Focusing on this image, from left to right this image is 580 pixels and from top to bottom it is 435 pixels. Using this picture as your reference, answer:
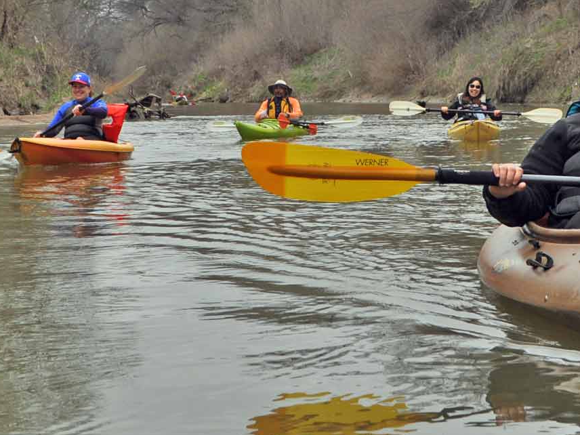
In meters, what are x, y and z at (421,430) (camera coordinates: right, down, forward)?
(0.39, 0.63, 3.42)

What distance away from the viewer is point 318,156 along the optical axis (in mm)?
5270

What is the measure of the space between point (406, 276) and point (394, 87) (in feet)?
110

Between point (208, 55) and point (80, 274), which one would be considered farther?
point (208, 55)

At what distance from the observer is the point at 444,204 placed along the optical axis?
892 cm

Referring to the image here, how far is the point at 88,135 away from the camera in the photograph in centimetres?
1328

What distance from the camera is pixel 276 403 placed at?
370cm

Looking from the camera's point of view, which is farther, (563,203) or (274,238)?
(274,238)

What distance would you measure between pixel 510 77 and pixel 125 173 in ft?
68.2

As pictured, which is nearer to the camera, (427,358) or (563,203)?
(427,358)

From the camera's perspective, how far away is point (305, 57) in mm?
49362

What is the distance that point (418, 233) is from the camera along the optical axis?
745 cm

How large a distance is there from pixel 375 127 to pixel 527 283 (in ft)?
55.0

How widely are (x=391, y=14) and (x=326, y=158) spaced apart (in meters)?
35.5

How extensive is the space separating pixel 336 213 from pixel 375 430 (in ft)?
17.1

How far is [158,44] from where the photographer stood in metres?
65.4

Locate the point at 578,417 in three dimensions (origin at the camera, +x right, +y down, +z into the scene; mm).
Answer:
(876, 608, 3527)

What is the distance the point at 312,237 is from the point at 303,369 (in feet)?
10.4

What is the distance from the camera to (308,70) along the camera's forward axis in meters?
47.7

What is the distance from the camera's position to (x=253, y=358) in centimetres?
428

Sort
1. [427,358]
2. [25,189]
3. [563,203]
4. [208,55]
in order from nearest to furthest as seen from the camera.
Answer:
[427,358] → [563,203] → [25,189] → [208,55]

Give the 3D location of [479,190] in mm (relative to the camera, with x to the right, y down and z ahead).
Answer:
(1618, -235, 9882)

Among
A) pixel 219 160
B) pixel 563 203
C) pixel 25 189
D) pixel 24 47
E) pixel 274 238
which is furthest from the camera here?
pixel 24 47
